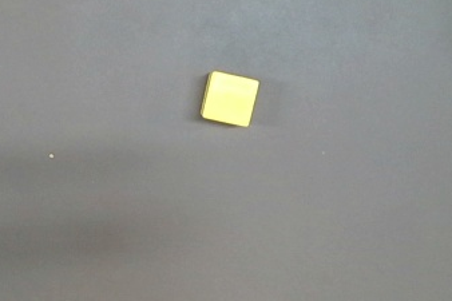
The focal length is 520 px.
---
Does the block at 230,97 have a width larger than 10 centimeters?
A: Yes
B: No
B: No
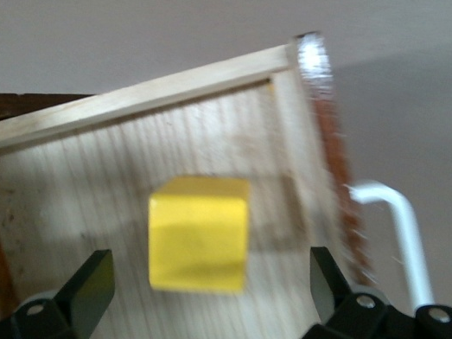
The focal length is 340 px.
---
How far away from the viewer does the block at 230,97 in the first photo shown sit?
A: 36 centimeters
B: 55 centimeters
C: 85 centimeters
B: 55 centimeters
